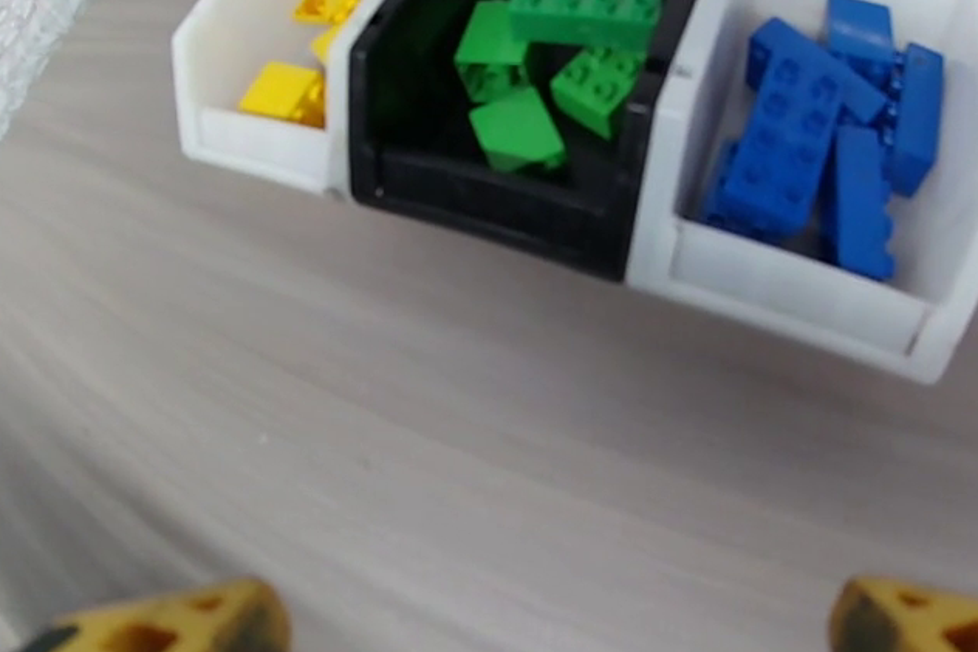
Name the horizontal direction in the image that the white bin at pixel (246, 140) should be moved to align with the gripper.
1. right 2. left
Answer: 1
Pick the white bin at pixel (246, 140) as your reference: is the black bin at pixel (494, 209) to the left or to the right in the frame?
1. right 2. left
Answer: 1
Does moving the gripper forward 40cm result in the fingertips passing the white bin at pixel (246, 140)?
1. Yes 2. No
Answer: 1
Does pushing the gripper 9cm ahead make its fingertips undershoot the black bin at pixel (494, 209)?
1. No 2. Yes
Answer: 2
